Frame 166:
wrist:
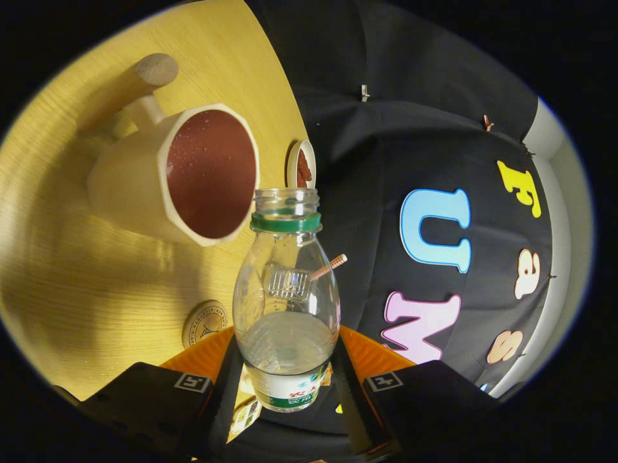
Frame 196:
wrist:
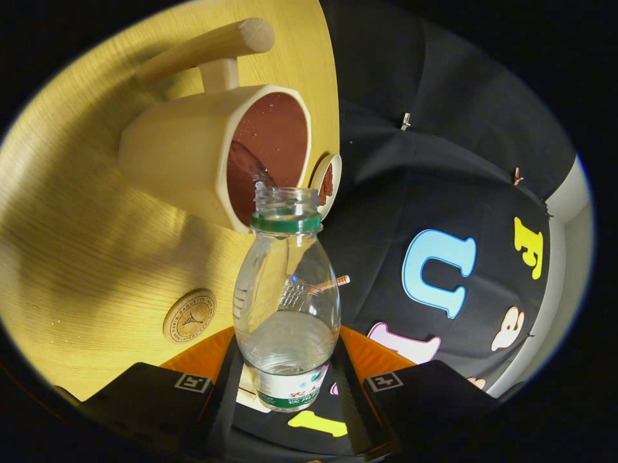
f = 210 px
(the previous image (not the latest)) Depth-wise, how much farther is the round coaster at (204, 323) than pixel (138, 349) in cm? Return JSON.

{"estimate_cm": 11.2}

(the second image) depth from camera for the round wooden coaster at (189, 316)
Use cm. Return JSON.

{"estimate_cm": 23.9}

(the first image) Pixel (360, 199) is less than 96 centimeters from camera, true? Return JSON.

{"estimate": true}

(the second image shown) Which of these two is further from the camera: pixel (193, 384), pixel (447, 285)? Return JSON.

{"estimate": "pixel (447, 285)"}

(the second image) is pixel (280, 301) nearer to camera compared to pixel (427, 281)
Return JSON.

{"estimate": true}

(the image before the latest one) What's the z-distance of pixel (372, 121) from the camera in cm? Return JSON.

{"estimate_cm": 80.9}

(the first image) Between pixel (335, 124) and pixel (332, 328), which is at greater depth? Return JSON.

{"estimate": "pixel (335, 124)"}

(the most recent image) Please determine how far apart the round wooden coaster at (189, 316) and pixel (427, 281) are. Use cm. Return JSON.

{"estimate_cm": 66.1}

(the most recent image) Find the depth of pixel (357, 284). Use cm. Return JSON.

{"estimate_cm": 61.2}

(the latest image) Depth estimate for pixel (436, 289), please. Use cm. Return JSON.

{"estimate_cm": 58.0}

